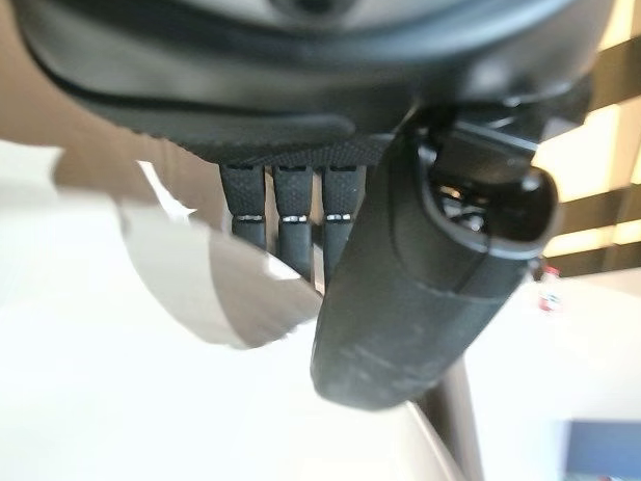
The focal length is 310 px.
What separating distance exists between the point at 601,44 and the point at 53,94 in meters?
0.189

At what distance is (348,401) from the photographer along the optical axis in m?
0.090

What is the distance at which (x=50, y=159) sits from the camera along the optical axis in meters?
0.146

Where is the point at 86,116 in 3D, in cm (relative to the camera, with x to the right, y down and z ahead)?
(-10.7, -5.7, 15.4)

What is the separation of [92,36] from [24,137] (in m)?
0.130

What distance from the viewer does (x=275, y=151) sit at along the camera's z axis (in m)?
0.092

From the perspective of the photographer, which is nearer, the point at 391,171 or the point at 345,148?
the point at 391,171

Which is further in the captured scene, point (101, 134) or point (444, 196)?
point (101, 134)

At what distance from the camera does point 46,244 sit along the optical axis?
5.63 inches

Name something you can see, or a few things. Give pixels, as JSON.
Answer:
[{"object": "plate", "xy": [105, 305]}]

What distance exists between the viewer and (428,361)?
0.225 feet

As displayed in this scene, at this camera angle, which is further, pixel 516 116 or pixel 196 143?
pixel 196 143

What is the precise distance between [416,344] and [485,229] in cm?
2.9

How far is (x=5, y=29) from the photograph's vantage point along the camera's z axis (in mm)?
131

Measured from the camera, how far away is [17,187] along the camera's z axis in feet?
0.451

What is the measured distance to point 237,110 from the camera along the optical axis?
56 millimetres

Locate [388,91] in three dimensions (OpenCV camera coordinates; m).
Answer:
(0.011, -0.023, 0.050)
